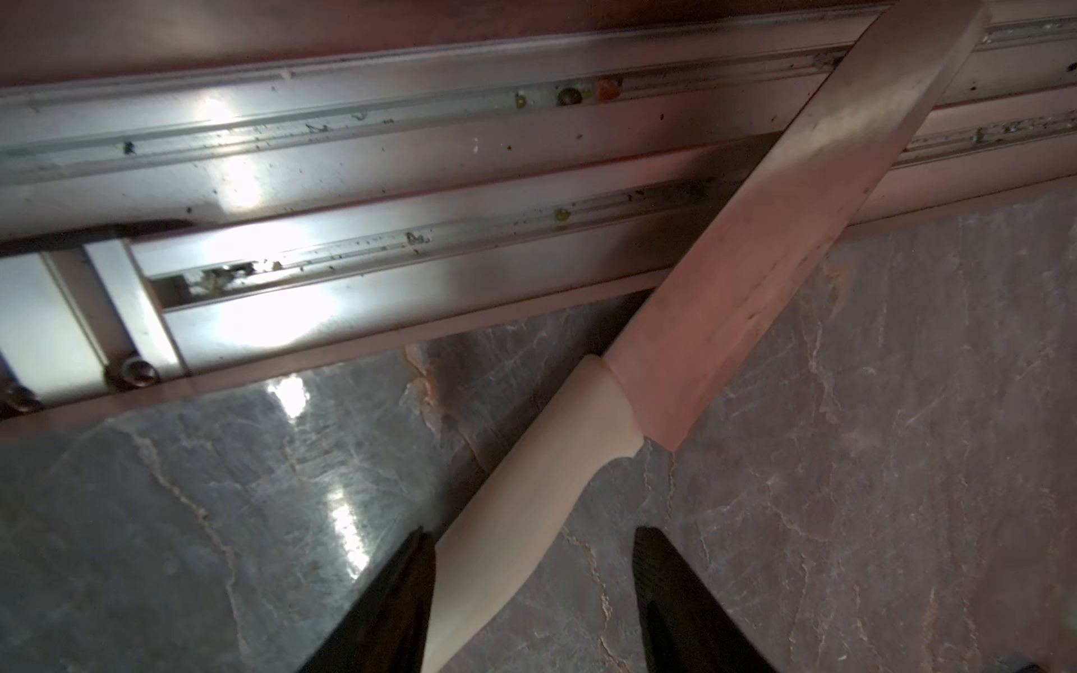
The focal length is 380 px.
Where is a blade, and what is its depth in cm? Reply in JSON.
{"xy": [686, 342], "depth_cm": 11.3}
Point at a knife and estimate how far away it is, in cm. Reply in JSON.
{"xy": [634, 393], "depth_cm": 11.6}
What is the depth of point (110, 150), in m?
0.117
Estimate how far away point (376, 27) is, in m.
0.119
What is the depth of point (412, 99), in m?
0.133
